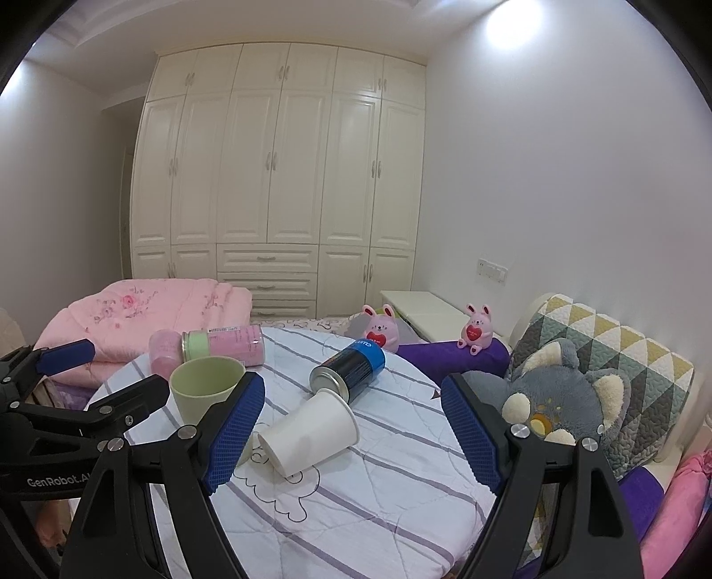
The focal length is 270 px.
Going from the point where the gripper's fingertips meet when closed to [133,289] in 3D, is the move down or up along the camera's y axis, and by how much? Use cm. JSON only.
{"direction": "up", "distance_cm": 12.6}

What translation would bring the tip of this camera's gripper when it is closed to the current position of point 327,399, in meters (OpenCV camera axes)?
(-0.025, 0.059, 0.141)

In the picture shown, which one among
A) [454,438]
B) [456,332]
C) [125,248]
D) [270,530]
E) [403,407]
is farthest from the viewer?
[125,248]

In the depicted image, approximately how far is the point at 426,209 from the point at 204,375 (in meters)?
2.059

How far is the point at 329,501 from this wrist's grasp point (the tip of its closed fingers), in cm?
17.2

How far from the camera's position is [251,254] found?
1940mm

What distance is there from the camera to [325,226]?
2005 millimetres

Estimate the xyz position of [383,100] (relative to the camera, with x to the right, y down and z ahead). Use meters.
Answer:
(0.262, -1.661, 1.755)

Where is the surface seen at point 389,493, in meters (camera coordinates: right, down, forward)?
(0.038, 0.185, 0.224)

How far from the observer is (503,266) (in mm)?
1225

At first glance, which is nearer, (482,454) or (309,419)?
(482,454)

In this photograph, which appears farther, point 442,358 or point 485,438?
point 442,358

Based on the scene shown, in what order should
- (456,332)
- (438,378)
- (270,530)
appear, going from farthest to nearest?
1. (456,332)
2. (438,378)
3. (270,530)

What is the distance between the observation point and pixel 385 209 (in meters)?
2.059

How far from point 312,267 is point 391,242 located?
2.172 feet

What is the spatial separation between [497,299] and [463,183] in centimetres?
77.6

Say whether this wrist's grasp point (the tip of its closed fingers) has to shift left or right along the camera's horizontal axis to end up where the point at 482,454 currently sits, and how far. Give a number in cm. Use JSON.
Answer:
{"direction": "right", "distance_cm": 4.2}

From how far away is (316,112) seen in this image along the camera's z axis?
1.695m

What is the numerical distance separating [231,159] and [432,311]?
1.760m

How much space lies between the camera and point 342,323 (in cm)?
173.6

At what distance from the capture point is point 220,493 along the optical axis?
0.654 feet

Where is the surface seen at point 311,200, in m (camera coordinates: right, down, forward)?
(-0.294, -0.784, 1.917)

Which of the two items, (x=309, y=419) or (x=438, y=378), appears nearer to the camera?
(x=309, y=419)

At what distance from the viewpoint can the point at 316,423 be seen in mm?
250

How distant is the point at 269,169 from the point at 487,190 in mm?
1484

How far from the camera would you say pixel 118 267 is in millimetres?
2549

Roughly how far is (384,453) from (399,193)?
2.088 metres
